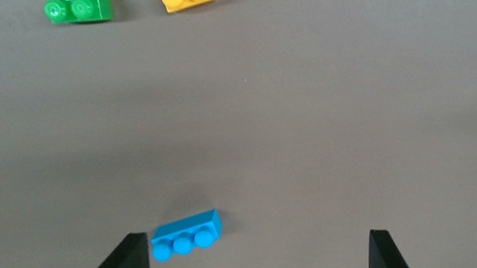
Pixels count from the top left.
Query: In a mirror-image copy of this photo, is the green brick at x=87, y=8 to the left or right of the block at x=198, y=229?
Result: right
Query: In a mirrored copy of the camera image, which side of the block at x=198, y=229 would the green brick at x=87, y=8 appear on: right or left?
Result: right
